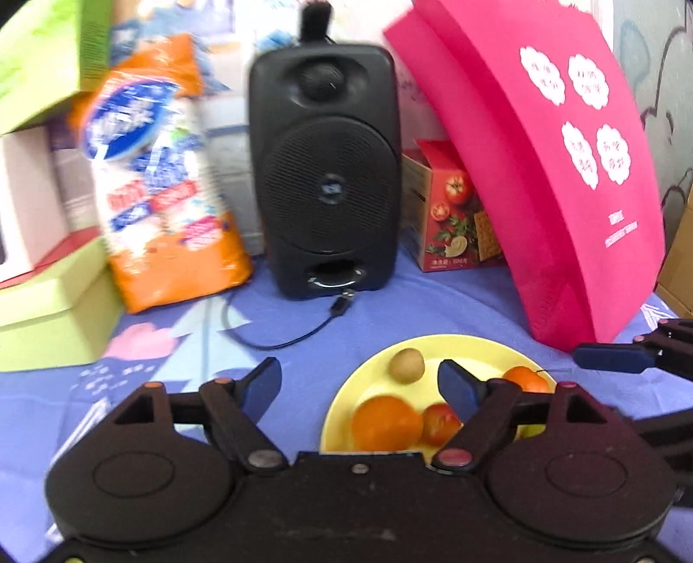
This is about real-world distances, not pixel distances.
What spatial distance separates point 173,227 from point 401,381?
241mm

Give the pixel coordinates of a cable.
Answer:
(280,346)

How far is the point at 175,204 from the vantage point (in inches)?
10.20

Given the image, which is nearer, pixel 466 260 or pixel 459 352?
pixel 459 352

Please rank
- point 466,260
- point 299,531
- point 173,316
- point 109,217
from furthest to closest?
point 466,260 → point 173,316 → point 109,217 → point 299,531

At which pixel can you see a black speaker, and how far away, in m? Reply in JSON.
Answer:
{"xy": [325, 169], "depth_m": 0.242}

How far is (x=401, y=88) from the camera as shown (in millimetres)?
330

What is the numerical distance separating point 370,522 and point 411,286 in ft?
0.950

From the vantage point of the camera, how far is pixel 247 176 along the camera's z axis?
34.7 cm

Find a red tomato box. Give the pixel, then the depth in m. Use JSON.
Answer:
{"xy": [451, 212], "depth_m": 0.305}

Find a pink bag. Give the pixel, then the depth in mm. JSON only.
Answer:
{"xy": [546, 173], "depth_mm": 205}

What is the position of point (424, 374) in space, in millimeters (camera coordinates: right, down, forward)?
(51, 67, 238)

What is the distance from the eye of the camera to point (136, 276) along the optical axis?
26.0cm

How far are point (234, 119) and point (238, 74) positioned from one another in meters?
0.053

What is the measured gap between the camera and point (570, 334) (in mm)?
236

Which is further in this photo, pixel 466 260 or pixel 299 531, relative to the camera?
pixel 466 260

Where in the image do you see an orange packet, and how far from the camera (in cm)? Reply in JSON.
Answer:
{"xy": [165, 173], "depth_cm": 24.7}

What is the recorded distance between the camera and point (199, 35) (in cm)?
23.3

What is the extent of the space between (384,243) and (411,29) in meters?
0.237

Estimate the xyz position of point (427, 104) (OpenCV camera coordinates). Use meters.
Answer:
(0.085, -0.220, 0.340)

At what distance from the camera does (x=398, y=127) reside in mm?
245

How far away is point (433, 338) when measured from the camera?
0.247 m

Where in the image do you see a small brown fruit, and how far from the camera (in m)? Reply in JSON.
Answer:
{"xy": [406, 366], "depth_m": 0.225}
